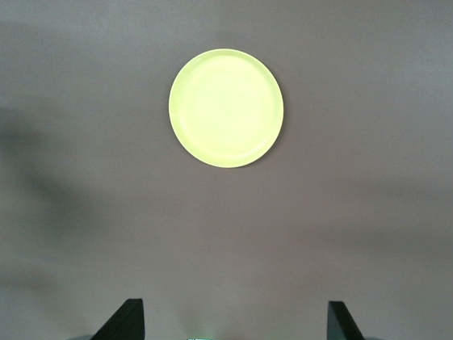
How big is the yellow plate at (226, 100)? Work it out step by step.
Physical size ≈ 18.4 cm
Edge pixels: (226, 49), (226, 166)
Size in pixels = 166 − 49 = 117 px
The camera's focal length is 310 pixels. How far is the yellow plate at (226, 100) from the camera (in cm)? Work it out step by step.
Depth = focal length × physical size / size in pixels = 310 × 18.4 / 117 = 48.8 cm
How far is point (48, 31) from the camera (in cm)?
49.7
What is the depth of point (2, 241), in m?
0.622
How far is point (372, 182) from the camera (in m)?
0.538
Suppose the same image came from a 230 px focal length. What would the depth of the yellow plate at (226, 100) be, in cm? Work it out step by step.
Depth = focal length × physical size / size in pixels = 230 × 18.4 / 117 = 36.2 cm
